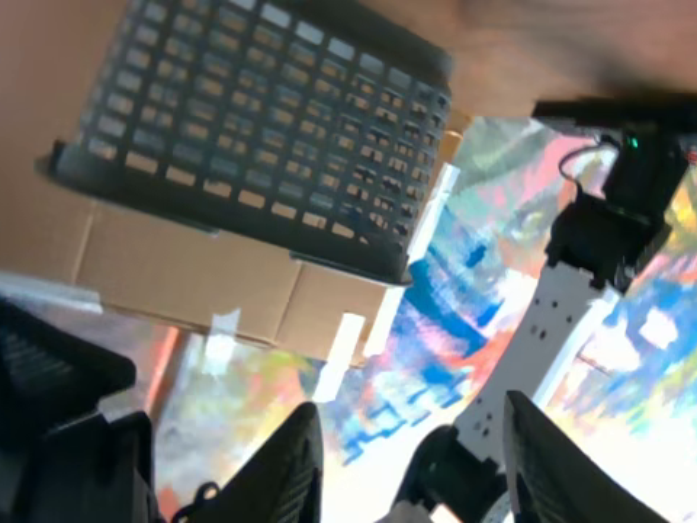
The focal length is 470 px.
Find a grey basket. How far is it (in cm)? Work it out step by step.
Location: (265, 118)
Endpoints: (105, 63), (433, 162)
Size in pixels = √((433 − 105)² + (162 − 63)²) = 343 px
Physical size ≈ 35.0 cm
Distance = focal length × physical size ÷ size in pixels = 470 × 35.0 ÷ 343 = 48.0 cm
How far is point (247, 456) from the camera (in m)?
1.086
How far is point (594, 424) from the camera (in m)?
1.354
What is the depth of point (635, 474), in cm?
147.6
